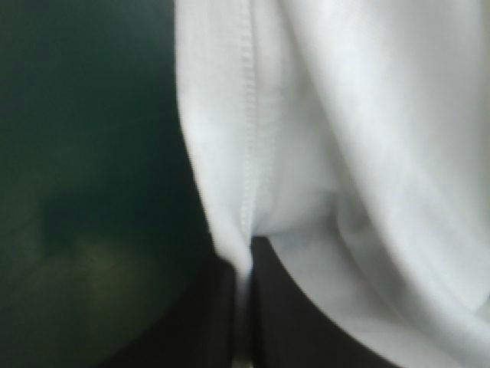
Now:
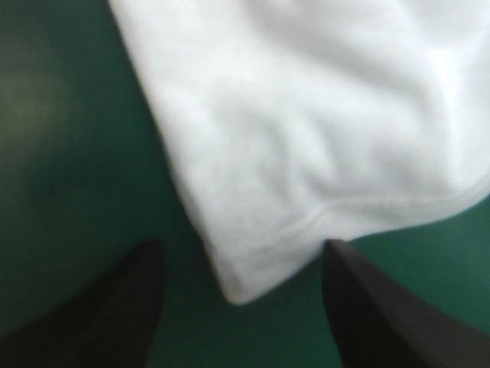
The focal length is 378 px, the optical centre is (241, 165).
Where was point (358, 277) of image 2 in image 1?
on the gripper
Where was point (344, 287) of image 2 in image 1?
on the gripper
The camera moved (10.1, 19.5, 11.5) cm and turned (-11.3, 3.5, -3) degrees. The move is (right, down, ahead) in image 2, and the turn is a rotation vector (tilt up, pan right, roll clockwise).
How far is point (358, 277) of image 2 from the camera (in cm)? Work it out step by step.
In image 1: it moves with the camera, so can't triangulate
Estimated depth ≈ 9.1 cm
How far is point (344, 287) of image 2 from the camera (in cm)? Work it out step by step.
In image 1: it moves with the camera, so can't triangulate
Estimated depth ≈ 9.8 cm
